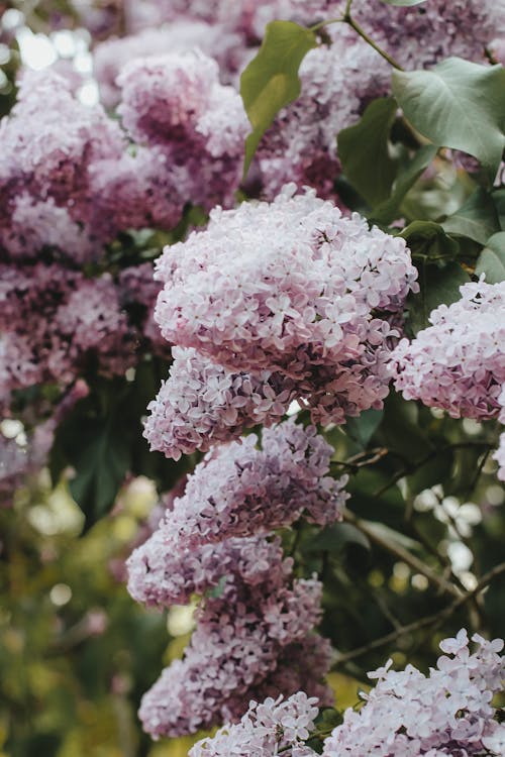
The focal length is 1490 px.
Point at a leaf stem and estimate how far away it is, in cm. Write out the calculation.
Location: (370, 40)
Edge pixels: (343, 14), (400, 70)
Size in the image = √((400 − 343)² + (70 − 14)²) = 80 px
Real size ≈ 4.4 cm
Distance = focal length × real size / size in the image = 1490 × 4.4 / 80 = 82.0 cm
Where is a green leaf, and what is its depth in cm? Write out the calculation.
Location: (273, 78)
Edge pixels: (244, 175), (293, 23)
Size in the image = √((293 − 244)² + (175 − 23)²) = 160 px
Real size ≈ 8.8 cm
Distance = focal length × real size / size in the image = 1490 × 8.8 / 160 = 82.0 cm
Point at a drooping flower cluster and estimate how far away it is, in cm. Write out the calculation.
Location: (237, 578)
Edge pixels: (204, 724), (277, 427)
Size in the image = √((277 − 204)² + (724 − 427)²) = 306 px
Real size ≈ 15.8 cm
Distance = focal length × real size / size in the image = 1490 × 15.8 / 306 = 76.9 cm
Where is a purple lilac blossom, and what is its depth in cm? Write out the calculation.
Location: (258, 489)
Edge pixels: (161, 527), (328, 462)
Size in the image = √((328 − 161)² + (527 − 462)²) = 179 px
Real size ≈ 8.7 cm
Distance = focal length × real size / size in the image = 1490 × 8.7 / 179 = 72.4 cm
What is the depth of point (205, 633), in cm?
79.0
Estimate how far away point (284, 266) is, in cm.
62.0
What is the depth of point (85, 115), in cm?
91.1
